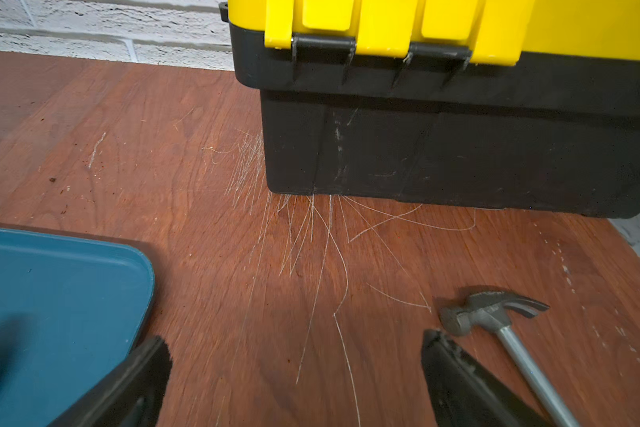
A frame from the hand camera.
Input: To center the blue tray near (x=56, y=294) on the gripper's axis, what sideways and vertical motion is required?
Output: left 154 mm and down 38 mm
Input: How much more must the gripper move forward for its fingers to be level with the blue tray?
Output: about 62 mm
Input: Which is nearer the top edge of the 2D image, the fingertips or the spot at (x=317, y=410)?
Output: the fingertips
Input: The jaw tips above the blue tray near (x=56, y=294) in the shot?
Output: no
